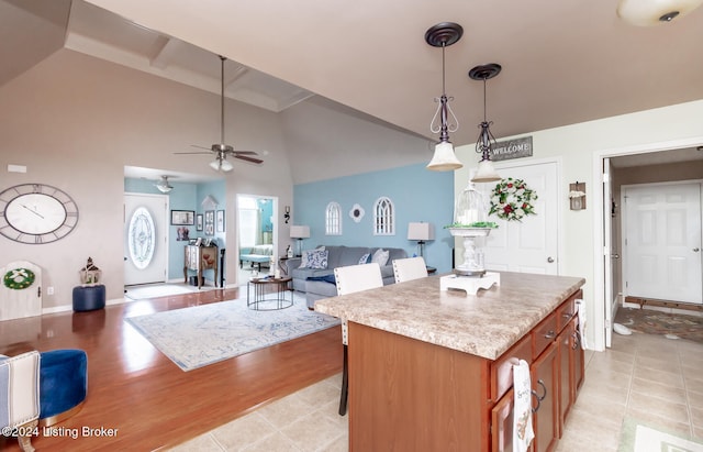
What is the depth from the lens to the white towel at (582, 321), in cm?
213.1
